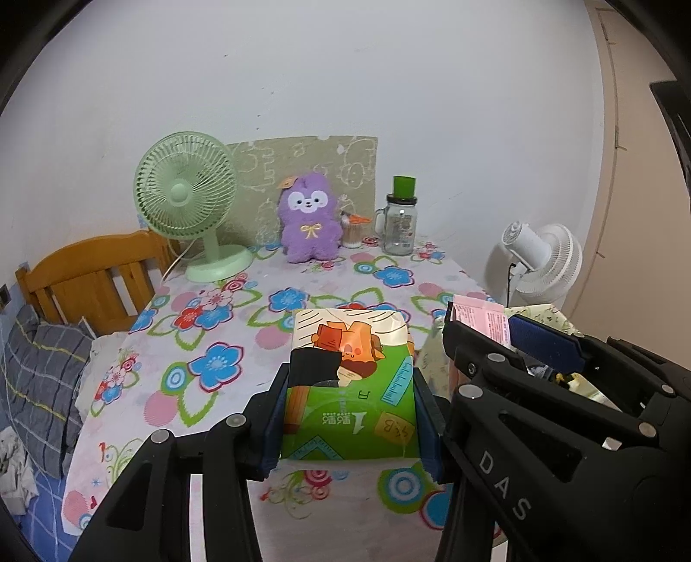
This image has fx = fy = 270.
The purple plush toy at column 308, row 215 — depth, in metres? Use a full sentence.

Relative to the camera, the purple plush toy at column 308, row 215 sits at a depth of 0.566m.

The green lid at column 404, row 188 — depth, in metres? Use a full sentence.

Relative to the camera, the green lid at column 404, row 188 sits at a depth of 0.548m.

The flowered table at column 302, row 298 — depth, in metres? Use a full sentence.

Relative to the camera, the flowered table at column 302, row 298 sits at a depth of 0.473m.

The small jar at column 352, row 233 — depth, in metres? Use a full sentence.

Relative to the camera, the small jar at column 352, row 233 sits at a depth of 0.643m.

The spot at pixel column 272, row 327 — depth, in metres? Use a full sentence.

Relative to the camera, the spot at pixel column 272, row 327 sits at a depth of 0.404m.

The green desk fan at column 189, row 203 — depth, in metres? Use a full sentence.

Relative to the camera, the green desk fan at column 189, row 203 sits at a depth of 0.395m.

